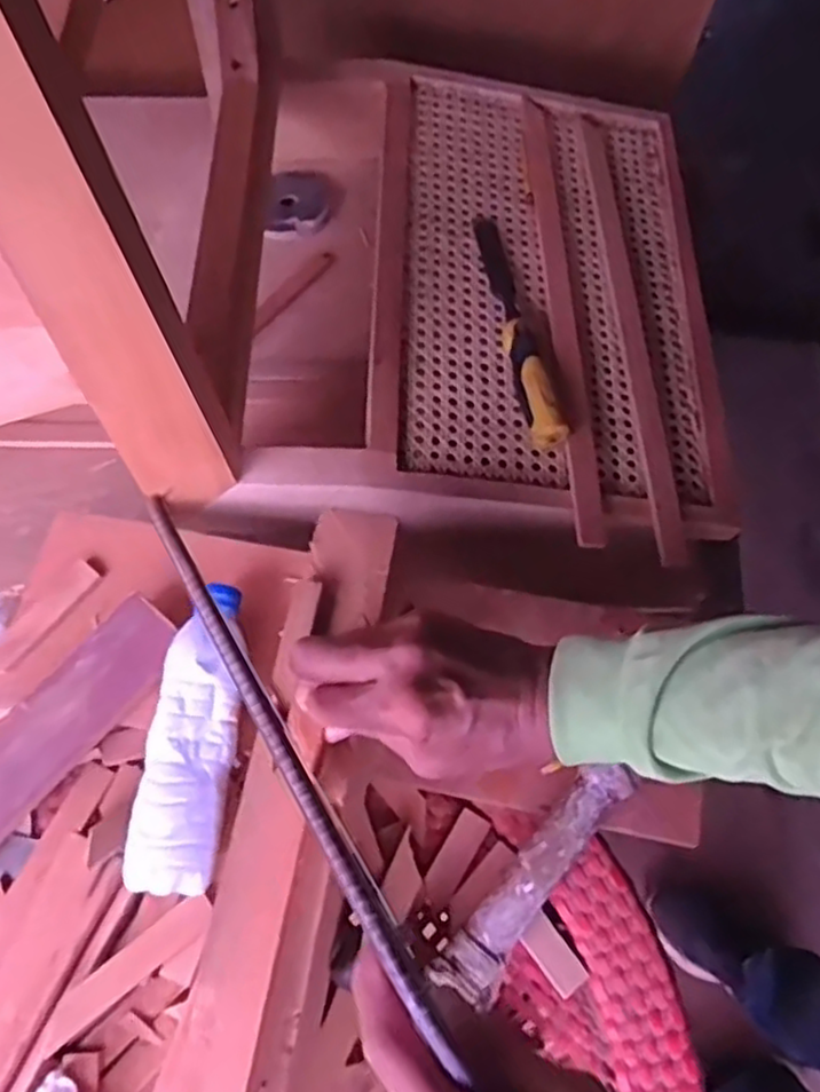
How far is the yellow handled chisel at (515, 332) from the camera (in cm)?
66.4
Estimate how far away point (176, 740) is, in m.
0.506
